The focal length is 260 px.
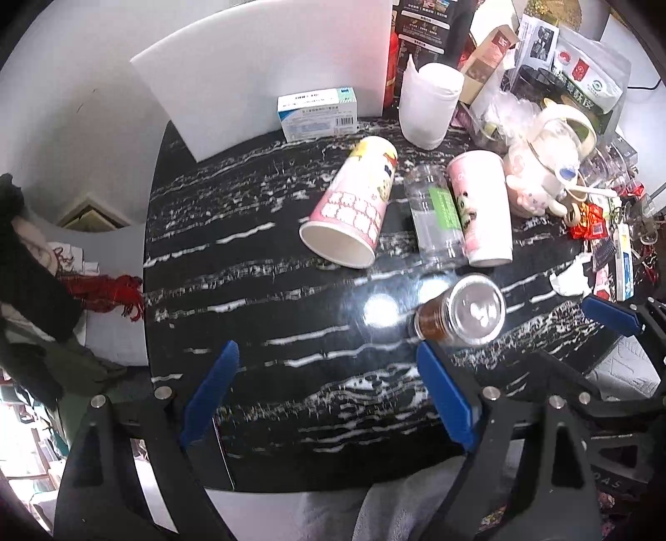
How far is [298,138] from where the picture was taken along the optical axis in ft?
1.284

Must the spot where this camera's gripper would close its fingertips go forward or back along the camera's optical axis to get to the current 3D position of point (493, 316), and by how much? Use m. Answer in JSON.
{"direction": "forward", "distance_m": 0.048}

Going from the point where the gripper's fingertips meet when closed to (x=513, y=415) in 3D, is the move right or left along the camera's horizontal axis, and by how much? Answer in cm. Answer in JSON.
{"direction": "right", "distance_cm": 6.1}

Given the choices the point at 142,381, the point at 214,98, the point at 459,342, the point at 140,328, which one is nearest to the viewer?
the point at 459,342

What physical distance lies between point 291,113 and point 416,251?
27.2 centimetres

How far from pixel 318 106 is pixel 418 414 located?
0.443 metres

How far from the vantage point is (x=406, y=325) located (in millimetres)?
298

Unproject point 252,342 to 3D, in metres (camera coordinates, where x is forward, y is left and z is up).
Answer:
(0.308, 0.097, -0.097)

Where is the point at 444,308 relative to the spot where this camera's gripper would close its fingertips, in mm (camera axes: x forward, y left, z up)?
(59, -93, 1)

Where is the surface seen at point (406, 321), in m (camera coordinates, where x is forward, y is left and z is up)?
(0.300, -0.095, -0.067)

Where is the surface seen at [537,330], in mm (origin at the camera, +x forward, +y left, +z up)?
(273, -305, -93)

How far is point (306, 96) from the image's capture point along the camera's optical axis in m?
0.332

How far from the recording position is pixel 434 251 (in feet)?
0.905

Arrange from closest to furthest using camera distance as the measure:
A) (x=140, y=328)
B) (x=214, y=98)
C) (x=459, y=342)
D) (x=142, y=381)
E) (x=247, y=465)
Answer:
(x=459, y=342) → (x=247, y=465) → (x=214, y=98) → (x=140, y=328) → (x=142, y=381)

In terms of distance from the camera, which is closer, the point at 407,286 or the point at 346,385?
the point at 346,385

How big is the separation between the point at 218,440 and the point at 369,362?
0.235 m

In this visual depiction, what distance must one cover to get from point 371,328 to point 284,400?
14.1 centimetres

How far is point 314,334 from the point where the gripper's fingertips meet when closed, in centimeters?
18.2

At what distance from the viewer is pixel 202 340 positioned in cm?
31.3

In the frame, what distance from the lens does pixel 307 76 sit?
1.006 ft

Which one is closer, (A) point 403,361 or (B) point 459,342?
(B) point 459,342

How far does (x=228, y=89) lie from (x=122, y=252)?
0.726m

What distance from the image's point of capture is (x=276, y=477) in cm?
25.0

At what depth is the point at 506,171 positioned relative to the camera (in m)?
0.274

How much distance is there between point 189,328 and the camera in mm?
320

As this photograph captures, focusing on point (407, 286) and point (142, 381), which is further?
point (142, 381)

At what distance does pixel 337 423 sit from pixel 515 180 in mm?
380
